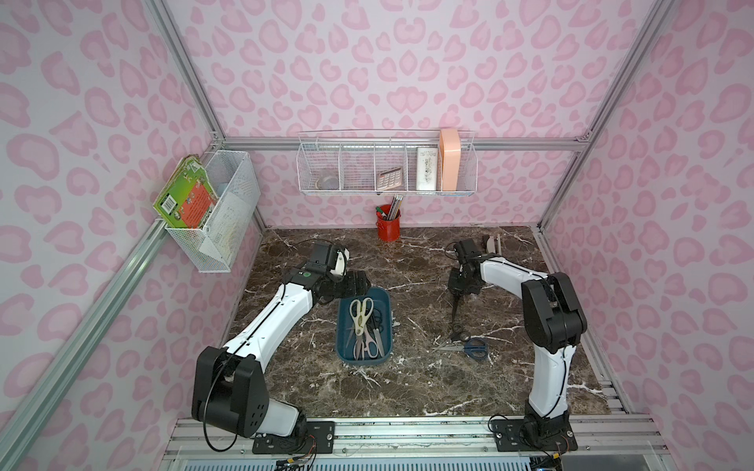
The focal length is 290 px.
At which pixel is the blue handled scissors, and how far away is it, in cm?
(458, 340), 91.8 cm
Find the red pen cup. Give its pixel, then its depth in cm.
(387, 230), 117.4 cm
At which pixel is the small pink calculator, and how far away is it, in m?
(389, 179), 0.961 m
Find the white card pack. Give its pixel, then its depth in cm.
(427, 158), 93.4 cm
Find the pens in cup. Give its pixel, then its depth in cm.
(396, 205), 113.9 cm
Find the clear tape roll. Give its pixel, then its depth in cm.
(326, 183), 94.5 cm
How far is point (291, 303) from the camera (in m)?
0.544
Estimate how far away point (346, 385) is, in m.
0.837
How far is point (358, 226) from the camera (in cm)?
124.0
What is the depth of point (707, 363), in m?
0.645
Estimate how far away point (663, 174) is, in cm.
74.0
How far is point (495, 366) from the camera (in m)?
0.867
